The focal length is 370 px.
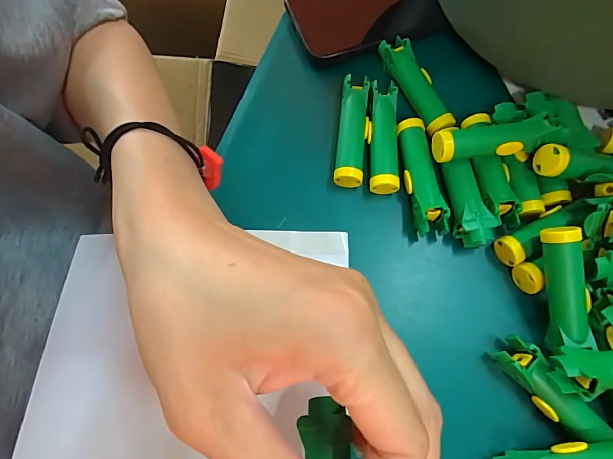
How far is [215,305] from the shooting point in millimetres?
112

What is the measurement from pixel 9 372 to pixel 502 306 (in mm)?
329

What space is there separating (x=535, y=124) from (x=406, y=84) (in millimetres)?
90

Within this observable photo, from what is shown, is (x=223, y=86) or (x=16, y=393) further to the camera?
(x=223, y=86)

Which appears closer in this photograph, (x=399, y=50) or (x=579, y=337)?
(x=579, y=337)

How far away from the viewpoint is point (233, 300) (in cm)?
11.3

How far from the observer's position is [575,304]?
0.22 metres

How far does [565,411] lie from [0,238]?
1.258ft

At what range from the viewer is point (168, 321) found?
0.11 metres

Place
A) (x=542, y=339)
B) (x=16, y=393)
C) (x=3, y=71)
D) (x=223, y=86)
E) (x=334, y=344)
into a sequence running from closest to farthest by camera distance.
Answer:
(x=334, y=344)
(x=3, y=71)
(x=542, y=339)
(x=16, y=393)
(x=223, y=86)

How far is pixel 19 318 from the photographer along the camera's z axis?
258 millimetres

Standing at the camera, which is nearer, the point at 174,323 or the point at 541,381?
the point at 174,323

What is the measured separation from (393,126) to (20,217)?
0.29 metres

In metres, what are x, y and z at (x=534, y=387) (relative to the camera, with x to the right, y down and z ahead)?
(0.127, 0.088, 0.208)

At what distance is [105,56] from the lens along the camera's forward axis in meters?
0.24

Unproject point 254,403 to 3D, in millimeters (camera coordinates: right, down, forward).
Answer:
(-16, 54, 116)

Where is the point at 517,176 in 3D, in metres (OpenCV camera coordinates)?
(0.141, -0.035, 0.249)

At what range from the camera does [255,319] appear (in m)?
0.11

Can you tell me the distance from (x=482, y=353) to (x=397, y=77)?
19.9cm

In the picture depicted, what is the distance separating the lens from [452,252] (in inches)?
9.88

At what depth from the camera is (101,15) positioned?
234 mm

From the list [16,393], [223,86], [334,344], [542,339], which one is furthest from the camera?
[223,86]

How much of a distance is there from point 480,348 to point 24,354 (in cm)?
30.4
